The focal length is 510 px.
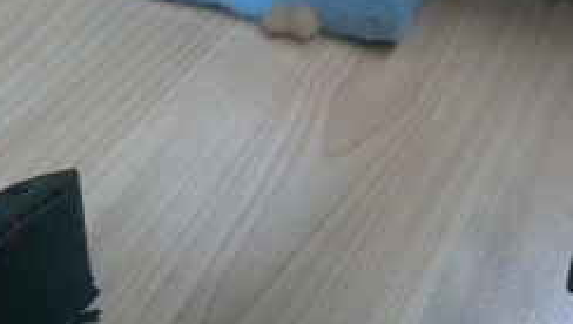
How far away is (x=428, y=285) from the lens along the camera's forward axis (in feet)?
0.393

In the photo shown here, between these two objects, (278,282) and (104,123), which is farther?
(104,123)

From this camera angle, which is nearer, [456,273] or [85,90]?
[456,273]

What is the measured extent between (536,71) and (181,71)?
115mm

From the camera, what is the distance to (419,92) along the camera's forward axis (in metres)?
0.160

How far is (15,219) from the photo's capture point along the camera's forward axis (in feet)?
0.228

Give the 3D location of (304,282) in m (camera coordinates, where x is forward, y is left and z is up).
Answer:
(0.119, -0.004, -0.028)

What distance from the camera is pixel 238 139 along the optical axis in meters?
0.145

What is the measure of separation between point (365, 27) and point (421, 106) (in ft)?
0.106

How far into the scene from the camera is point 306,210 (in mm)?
131

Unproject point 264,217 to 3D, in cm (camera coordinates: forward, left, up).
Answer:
(12.9, 0.6, -1.4)

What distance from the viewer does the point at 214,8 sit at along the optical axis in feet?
0.595

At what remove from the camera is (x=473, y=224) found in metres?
0.131

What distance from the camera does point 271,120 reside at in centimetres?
15.0

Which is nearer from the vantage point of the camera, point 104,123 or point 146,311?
point 146,311

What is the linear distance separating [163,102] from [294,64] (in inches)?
1.72

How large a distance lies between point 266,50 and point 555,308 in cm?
11.2

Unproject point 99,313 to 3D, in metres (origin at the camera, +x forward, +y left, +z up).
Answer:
(0.113, 0.042, -0.034)

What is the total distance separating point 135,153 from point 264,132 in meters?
0.037

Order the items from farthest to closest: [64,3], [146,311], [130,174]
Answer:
1. [64,3]
2. [130,174]
3. [146,311]

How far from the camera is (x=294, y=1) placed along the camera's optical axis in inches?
6.63

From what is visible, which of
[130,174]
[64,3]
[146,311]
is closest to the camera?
[146,311]

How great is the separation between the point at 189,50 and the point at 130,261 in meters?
0.077
